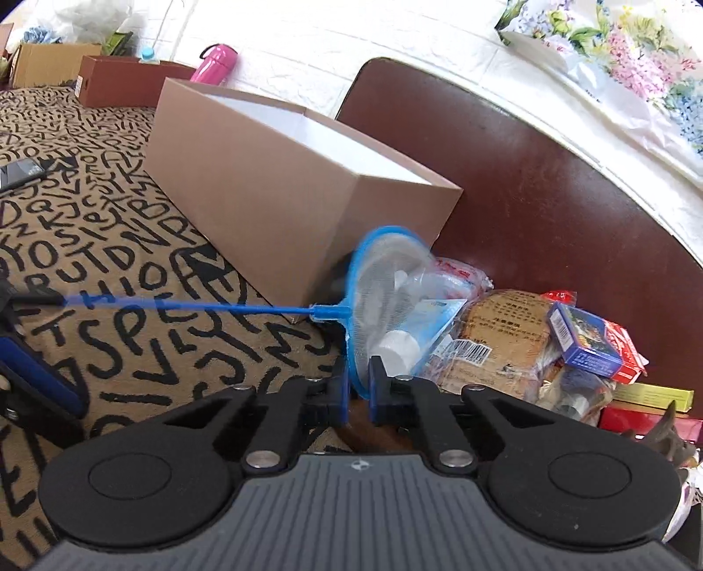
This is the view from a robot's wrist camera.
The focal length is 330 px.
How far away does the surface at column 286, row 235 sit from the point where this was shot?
It's about 22.3 centimetres away.
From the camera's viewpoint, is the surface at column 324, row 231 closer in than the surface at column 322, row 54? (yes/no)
Yes
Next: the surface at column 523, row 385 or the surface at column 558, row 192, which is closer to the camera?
The surface at column 523, row 385, by the look of it.
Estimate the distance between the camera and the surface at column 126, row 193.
I'd estimate 28.2 centimetres.
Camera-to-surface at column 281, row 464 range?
Roughly 5.5 centimetres from the viewpoint.
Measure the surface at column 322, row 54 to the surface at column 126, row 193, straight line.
roughly 40.5 centimetres
